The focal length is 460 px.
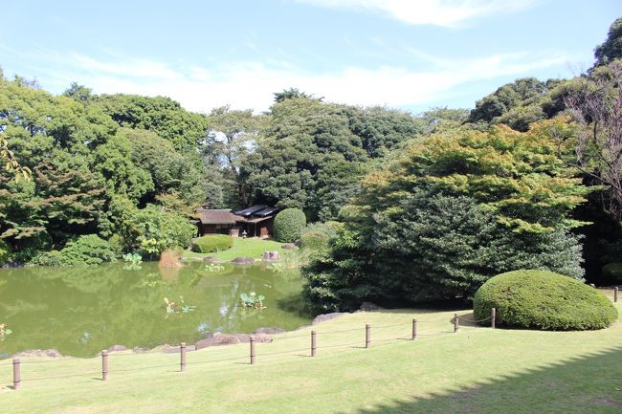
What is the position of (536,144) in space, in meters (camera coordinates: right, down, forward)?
(7.00, -1.93, 14.38)

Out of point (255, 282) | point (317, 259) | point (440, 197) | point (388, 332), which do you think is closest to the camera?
point (388, 332)

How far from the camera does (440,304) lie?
15867mm

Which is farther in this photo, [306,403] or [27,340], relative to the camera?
[27,340]

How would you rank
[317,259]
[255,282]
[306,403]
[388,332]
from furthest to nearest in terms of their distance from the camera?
[255,282] → [317,259] → [388,332] → [306,403]

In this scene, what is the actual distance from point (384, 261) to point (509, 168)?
16.4ft

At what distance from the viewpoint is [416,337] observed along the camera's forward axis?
10.5 m

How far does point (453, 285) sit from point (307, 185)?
2698 cm

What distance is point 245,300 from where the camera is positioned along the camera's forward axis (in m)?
18.7

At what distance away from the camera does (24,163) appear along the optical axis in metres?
27.2

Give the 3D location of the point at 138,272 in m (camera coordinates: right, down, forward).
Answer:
(-10.07, 3.79, 26.98)

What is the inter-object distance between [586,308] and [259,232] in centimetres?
3327

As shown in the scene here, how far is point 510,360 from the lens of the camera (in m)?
7.87

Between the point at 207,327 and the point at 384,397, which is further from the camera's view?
the point at 207,327

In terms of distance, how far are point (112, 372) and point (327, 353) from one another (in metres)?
4.42

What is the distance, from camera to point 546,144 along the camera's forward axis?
1438 cm

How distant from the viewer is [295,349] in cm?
1053

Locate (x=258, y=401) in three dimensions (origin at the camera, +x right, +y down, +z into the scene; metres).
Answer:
(-0.72, 2.68, 6.39)

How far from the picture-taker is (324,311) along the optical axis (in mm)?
17203

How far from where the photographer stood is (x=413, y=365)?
7797 mm

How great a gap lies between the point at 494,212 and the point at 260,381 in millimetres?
9270

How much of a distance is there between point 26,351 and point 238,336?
540 cm
